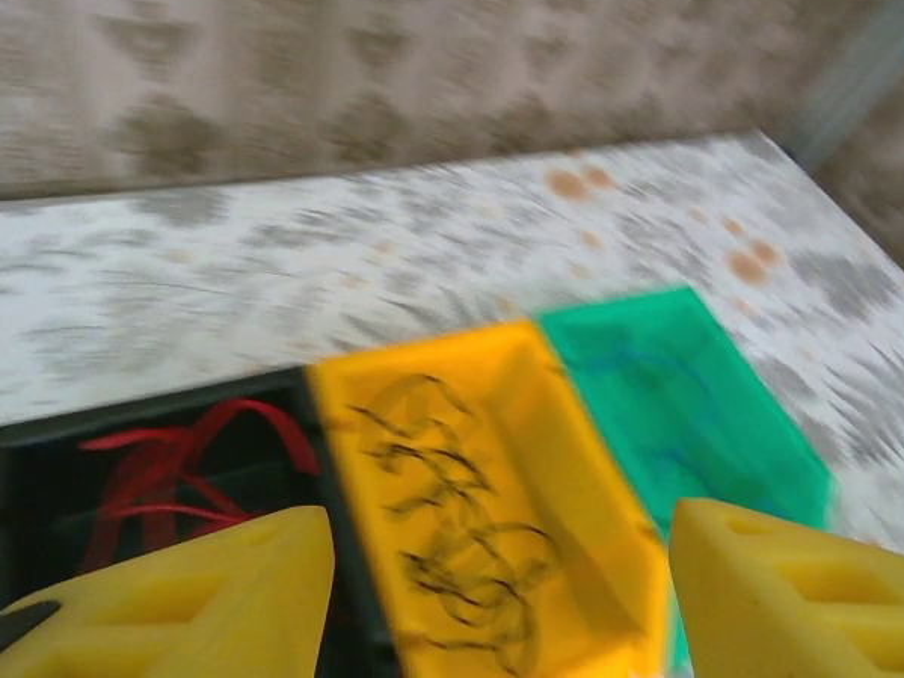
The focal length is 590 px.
* **planar end effector move to the yellow bin at [518, 557]:** right: 0.014 m; down: 0.181 m
* **fingertip plane to the green tray at [691, 425]:** 0.230 m
* **the black tray at [52, 482] side relative to gripper (left/right):** left
* **sideways move to the green tray at [691, 425]:** right: 0.124 m
